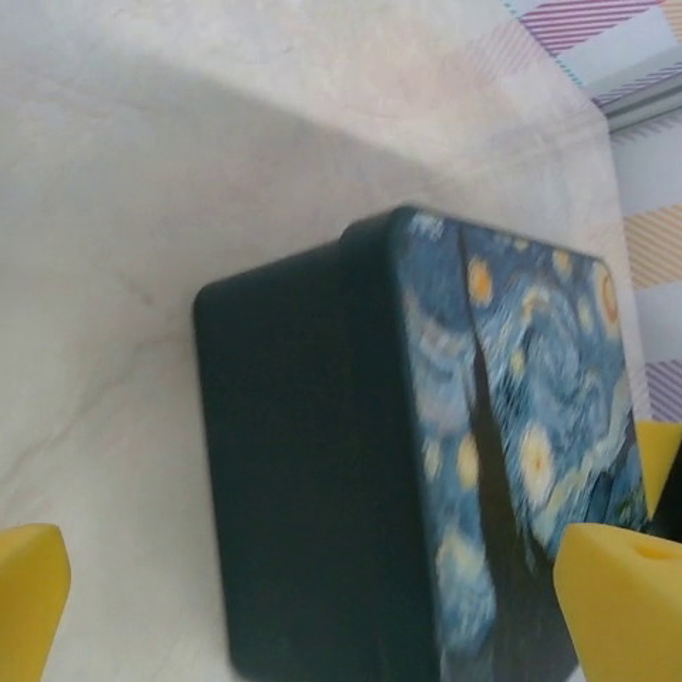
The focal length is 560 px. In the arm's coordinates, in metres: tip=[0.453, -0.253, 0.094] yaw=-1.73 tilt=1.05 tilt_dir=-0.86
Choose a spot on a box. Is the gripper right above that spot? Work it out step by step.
Box: pixel (418, 397)
Spot straight below the gripper: (97, 536)
Offset right in the picture: about 0.025 m
Offset up in the picture: about 0.028 m
Picture right, in the arm's axes = (cos(yaw), sin(yaw)) = (cos(-1.73), sin(-1.73)) = (-0.159, -0.987)
Picture up, in the arm's axes = (-sin(yaw), cos(yaw)) = (0.987, -0.159)
Move = offset right * picture right + offset up * picture up = 0.025 * (-0.159, -0.987) + 0.028 * (0.987, -0.159) = (0.024, -0.029) m
Goal = tip + move = (0.453, -0.253) + (0.024, -0.029) = (0.477, -0.282) m
Length of the move = sqrt(0.024^2 + (-0.029)^2) = 0.038 m
Lined up (within 0.02 m)? 0.038 >= 0.02, so no
